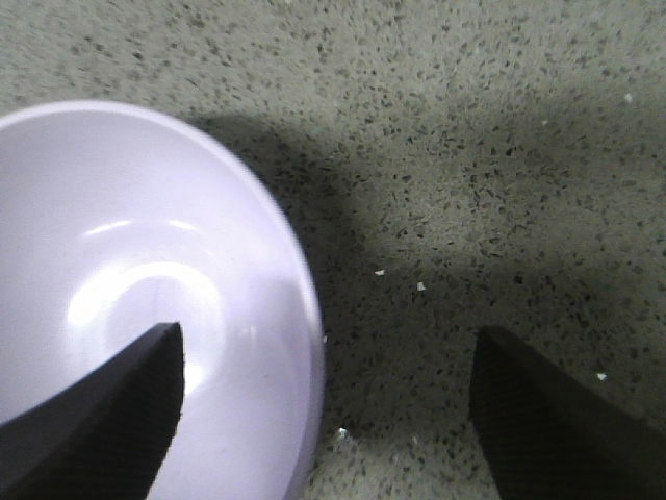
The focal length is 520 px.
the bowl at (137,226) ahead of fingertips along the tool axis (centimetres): 6
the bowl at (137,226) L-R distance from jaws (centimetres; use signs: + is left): +6
